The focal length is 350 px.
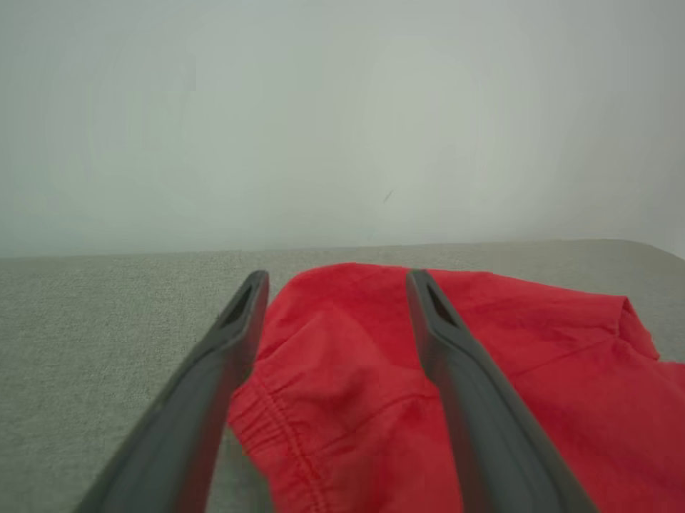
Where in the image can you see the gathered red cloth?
[554, 370]

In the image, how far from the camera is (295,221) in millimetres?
481

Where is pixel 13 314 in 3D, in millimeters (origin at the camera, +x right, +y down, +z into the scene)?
(-207, 36, 203)

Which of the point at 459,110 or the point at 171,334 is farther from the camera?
the point at 459,110

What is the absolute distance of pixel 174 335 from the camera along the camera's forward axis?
0.689ft

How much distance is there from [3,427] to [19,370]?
36 millimetres

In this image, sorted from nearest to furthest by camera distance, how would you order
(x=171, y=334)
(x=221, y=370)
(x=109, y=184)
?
(x=221, y=370)
(x=171, y=334)
(x=109, y=184)

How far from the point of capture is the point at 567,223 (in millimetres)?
635

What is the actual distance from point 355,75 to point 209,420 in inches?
17.10

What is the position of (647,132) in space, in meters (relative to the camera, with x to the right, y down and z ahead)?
(0.520, -0.212, 0.591)

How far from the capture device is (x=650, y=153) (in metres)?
0.614

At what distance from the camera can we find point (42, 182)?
36.4 cm

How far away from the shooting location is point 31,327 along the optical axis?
0.197m

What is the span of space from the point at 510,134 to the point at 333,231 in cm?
29.8

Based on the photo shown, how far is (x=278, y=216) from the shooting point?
0.472 metres

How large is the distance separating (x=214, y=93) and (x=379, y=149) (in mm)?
214

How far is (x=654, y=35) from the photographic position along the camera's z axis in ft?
1.660

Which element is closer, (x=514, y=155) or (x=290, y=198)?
(x=290, y=198)
